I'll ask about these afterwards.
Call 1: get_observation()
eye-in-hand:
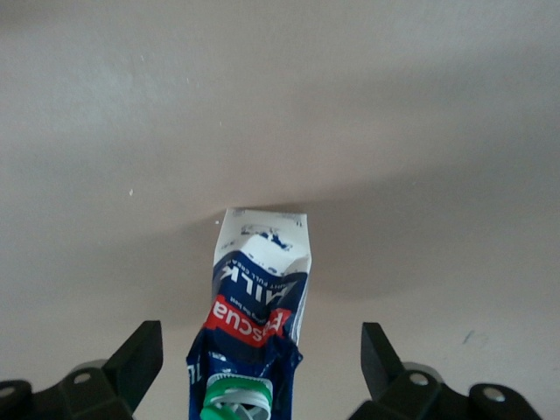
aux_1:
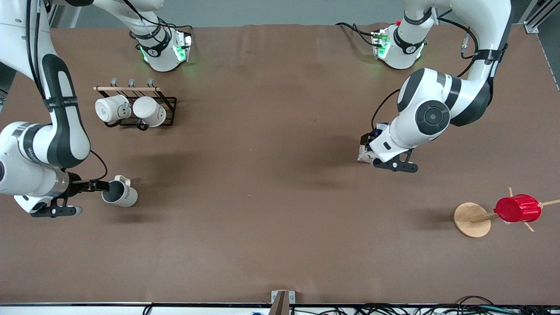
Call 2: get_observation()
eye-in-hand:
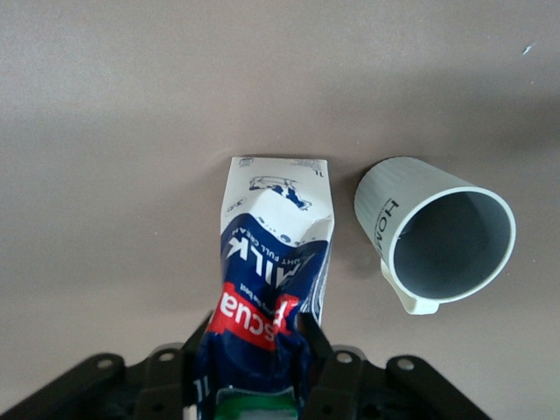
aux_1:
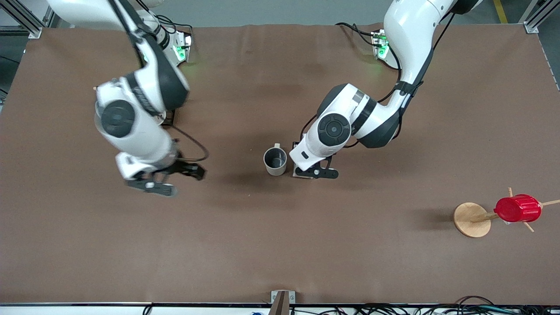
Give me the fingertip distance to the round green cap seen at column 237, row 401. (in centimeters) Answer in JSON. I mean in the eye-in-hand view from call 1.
{"result_cm": 3.2}
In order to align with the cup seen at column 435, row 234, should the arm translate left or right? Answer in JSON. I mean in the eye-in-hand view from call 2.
{"result": "right"}
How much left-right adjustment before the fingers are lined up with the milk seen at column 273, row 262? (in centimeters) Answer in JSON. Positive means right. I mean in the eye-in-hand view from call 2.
{"right_cm": 0.6}
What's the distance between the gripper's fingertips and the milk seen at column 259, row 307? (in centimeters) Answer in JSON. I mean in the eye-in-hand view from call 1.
{"result_cm": 1.9}
